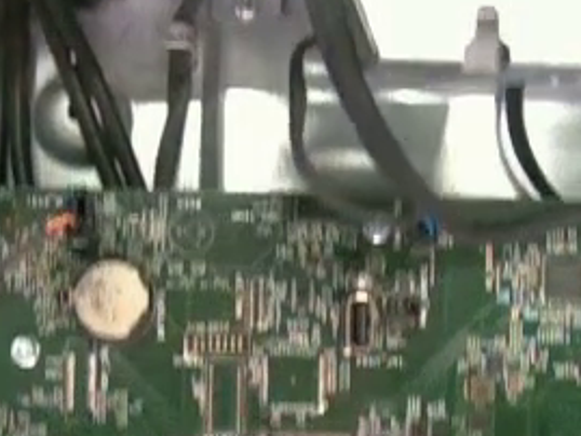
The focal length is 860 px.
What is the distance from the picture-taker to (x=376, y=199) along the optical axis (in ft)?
0.80

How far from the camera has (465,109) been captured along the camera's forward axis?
10.25 inches

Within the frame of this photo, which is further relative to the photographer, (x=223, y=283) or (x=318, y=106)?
(x=318, y=106)

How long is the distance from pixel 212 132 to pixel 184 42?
27mm

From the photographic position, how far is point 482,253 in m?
0.24

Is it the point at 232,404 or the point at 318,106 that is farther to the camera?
the point at 318,106

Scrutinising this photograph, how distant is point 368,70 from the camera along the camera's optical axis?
0.17 metres

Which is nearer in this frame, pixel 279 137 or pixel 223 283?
pixel 223 283

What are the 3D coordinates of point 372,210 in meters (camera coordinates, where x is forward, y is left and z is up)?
(0.241, -0.023, 0.002)

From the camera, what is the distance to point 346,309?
22.3cm

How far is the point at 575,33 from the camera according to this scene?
0.530 feet

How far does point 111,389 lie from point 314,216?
7.3 cm

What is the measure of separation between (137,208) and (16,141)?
0.04m

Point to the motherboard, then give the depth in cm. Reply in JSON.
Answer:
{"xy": [566, 307], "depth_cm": 23.8}

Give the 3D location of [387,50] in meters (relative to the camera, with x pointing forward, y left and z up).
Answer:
(0.159, -0.017, 0.030)

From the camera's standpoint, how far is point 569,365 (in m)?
0.23

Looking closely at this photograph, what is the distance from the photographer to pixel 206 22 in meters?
0.26

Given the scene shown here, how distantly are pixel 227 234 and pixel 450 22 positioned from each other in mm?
98
